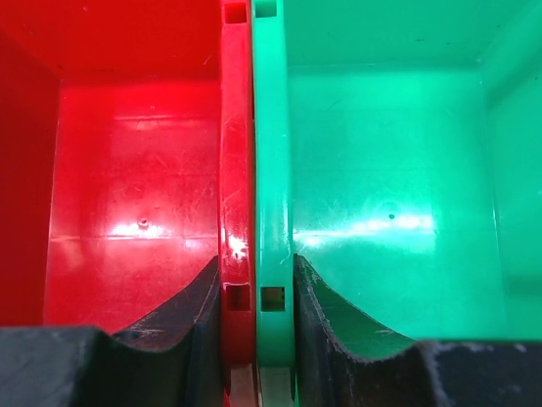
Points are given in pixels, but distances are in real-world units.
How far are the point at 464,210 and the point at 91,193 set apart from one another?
0.603 ft

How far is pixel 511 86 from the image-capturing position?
6.60 inches

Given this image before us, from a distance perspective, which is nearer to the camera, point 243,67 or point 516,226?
point 243,67

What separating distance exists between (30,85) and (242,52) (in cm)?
12.6

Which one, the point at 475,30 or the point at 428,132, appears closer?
the point at 475,30

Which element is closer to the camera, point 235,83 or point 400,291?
point 235,83

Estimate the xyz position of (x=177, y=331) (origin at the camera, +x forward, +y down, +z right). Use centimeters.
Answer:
(7.5, 2.5, -1.9)

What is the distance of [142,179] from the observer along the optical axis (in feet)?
0.64

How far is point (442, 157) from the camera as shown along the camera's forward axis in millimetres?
189

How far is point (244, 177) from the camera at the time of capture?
112mm

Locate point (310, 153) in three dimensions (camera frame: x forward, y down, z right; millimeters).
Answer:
(194, -25, 20)

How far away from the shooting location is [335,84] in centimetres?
19.7

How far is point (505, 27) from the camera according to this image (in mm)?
164

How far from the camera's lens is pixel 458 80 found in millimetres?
192

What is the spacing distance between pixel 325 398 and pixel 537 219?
0.453ft

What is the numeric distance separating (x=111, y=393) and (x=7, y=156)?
0.555ft

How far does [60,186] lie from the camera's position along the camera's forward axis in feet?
0.64

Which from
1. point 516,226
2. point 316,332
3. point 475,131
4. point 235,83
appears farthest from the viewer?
point 475,131

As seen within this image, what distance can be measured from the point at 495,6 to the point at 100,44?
0.546 feet

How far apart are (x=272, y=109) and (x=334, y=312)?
62mm

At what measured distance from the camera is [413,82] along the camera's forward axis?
195 mm

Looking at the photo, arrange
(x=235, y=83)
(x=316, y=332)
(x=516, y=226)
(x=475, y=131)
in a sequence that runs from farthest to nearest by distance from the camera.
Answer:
(x=475, y=131) > (x=516, y=226) > (x=235, y=83) > (x=316, y=332)

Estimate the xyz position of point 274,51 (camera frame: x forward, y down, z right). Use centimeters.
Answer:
(12.0, -4.7, 0.1)
